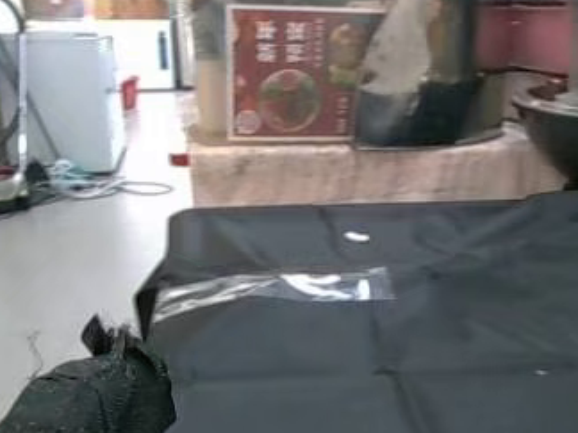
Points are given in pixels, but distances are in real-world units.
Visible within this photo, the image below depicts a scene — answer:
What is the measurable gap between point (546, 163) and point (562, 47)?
0.193 meters

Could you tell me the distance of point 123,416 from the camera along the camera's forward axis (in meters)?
0.087

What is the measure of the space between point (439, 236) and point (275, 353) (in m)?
0.247

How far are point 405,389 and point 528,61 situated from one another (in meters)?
0.767

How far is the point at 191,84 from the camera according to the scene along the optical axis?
1028mm

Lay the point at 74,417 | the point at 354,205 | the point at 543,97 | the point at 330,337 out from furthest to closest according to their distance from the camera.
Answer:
the point at 543,97 > the point at 354,205 > the point at 330,337 > the point at 74,417

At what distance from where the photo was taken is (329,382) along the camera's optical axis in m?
0.364

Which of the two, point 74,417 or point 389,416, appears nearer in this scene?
point 74,417

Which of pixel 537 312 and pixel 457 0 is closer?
pixel 537 312

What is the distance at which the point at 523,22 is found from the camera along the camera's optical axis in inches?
39.56

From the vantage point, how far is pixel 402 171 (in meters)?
0.962

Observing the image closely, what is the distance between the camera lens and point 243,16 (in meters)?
0.935

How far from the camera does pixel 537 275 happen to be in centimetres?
50.4

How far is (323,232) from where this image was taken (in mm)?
607

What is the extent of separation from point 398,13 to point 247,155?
266 millimetres

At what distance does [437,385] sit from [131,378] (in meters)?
0.290

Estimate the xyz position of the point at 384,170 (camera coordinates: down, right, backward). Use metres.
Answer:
(-0.059, 0.127, -0.959)

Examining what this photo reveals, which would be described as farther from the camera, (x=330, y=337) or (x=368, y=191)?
(x=368, y=191)

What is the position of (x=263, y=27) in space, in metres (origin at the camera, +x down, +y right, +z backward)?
(-0.234, -0.030, -0.937)

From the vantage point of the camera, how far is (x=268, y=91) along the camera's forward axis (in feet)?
3.138

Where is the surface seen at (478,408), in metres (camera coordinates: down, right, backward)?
(0.093, 0.091, -0.337)

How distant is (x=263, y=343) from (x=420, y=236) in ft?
0.755

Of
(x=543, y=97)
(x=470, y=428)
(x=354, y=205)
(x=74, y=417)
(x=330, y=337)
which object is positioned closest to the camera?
(x=74, y=417)
